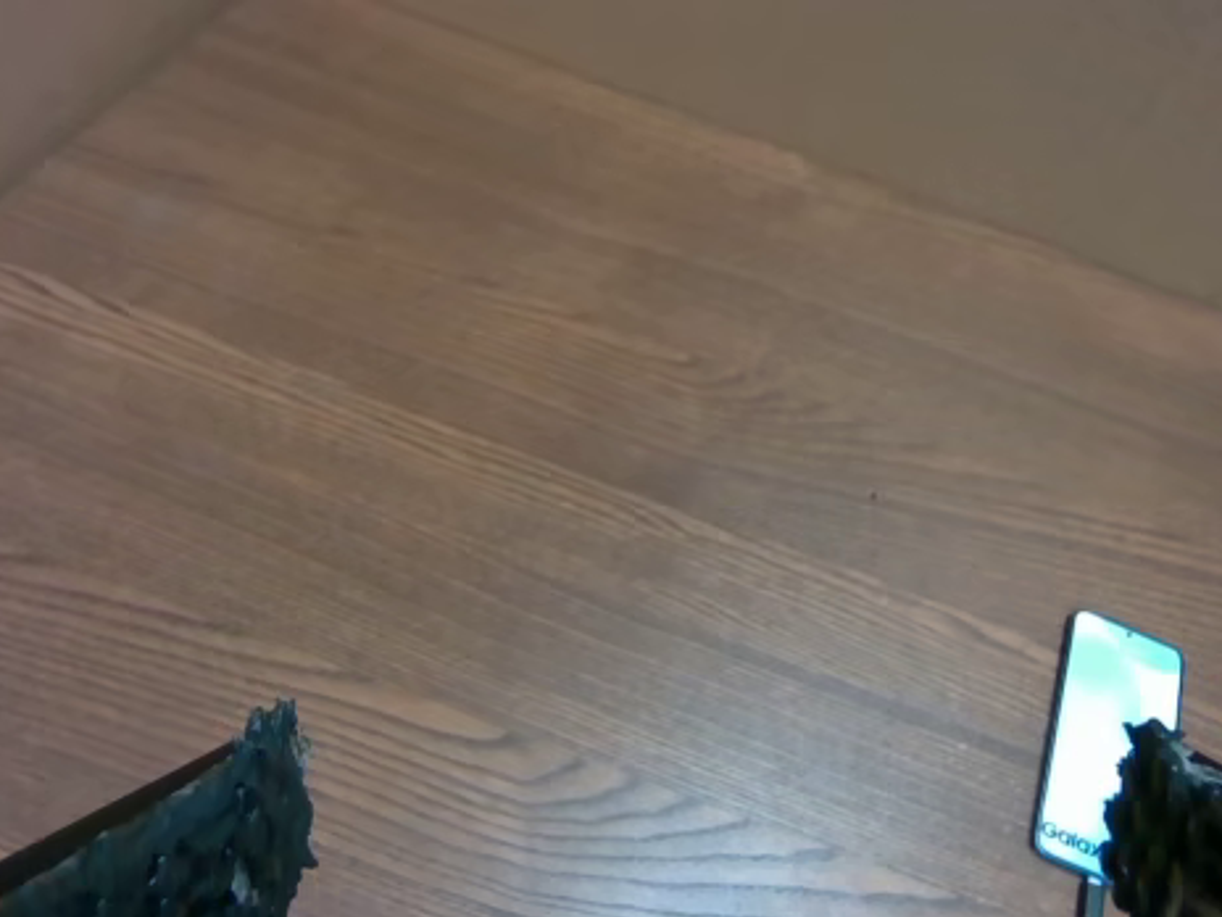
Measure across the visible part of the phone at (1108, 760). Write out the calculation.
Actual size ≈ 15.4 cm
Endpoints: (1089, 877), (1130, 630)
Size in pixels = √((1130 - 1089)² + (877 - 630)²) = 250 px
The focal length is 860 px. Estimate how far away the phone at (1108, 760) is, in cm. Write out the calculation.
Distance from the camera = focal length × actual size / size in pixels = 860 × 15.4 / 250 = 53.0 cm
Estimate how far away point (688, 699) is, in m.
0.478
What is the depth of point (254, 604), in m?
0.462
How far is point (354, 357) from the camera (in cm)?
55.4
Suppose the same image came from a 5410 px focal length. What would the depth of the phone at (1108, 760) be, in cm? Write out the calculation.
Distance from the camera = focal length × actual size / size in pixels = 5410 × 15.4 / 250 = 333.3 cm
